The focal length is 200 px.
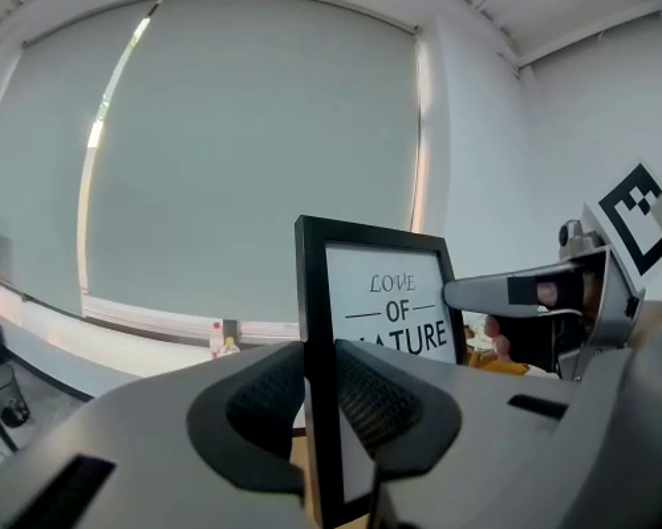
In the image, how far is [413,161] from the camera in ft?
3.779

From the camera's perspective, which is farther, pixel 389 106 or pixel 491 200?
pixel 389 106

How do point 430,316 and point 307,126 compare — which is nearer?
point 430,316

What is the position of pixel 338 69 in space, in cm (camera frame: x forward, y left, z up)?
(90.6, -6.2, 119.0)

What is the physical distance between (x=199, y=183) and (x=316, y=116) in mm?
736

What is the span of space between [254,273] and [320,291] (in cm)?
99.7

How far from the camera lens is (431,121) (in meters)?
1.051

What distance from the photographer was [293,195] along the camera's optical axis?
3.292ft

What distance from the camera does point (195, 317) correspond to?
3.704 ft

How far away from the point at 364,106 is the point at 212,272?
1.306m

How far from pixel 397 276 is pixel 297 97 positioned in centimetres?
122.2

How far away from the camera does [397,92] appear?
1.029 m

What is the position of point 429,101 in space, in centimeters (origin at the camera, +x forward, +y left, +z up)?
(104.2, -68.9, 109.6)

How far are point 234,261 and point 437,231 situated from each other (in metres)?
1.146

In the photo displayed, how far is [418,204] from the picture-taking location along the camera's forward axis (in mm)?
1204

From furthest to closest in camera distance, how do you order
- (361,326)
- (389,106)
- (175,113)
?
(389,106) > (175,113) > (361,326)

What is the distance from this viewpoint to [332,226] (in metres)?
0.129

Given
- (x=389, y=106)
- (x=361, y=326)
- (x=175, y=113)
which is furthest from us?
(x=389, y=106)

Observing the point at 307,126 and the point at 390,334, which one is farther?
the point at 307,126

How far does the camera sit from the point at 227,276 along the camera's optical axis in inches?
39.21

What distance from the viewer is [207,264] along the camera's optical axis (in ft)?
3.133

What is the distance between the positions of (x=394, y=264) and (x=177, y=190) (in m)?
1.150

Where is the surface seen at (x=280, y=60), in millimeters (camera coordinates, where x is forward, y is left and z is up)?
(807, 285, 1184)
